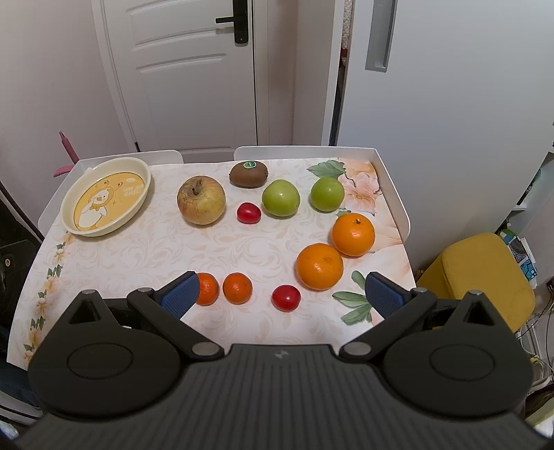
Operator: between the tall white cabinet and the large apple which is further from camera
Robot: I think the tall white cabinet.
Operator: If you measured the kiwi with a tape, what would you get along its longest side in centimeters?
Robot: It comes to about 6.6 centimeters.
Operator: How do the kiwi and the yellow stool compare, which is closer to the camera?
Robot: The kiwi, it seems.
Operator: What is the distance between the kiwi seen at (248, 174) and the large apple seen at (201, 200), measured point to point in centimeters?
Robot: Just about 10.6 centimeters.
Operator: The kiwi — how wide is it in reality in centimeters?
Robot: 4.6 centimeters or so.
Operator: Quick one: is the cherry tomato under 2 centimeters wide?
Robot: no
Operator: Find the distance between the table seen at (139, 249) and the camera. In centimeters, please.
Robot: That's 34.6 centimeters.
